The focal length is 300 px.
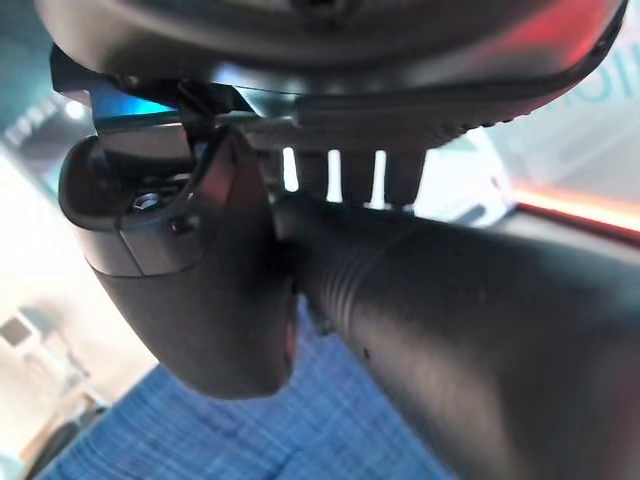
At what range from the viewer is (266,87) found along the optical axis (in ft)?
0.181

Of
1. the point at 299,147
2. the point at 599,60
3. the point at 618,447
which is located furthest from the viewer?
the point at 299,147

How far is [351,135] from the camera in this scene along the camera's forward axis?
7.0cm

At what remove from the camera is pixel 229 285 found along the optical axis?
6.0 cm

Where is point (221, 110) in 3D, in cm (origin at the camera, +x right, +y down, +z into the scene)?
(-2.0, -2.9, 6.3)

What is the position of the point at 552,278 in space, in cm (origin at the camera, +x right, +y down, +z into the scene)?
(3.3, 0.4, 4.2)

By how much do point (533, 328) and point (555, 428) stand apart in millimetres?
12

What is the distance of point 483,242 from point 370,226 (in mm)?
21

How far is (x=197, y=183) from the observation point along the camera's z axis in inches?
2.05

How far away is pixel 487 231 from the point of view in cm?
5.2

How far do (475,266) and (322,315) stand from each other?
3.4cm

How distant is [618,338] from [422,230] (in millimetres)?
30

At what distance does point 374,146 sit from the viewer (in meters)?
0.078

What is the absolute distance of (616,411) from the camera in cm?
3.4

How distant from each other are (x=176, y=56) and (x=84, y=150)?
0.099ft

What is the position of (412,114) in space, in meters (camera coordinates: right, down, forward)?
(0.019, -0.027, 0.060)

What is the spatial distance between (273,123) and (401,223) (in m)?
0.039

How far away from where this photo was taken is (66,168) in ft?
0.192

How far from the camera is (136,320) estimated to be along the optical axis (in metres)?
0.060

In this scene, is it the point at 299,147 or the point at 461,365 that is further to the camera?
the point at 299,147

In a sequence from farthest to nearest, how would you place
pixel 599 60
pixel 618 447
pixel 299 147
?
pixel 299 147 > pixel 599 60 > pixel 618 447

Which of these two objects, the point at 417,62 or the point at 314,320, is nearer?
the point at 417,62

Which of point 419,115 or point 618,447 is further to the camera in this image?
point 419,115
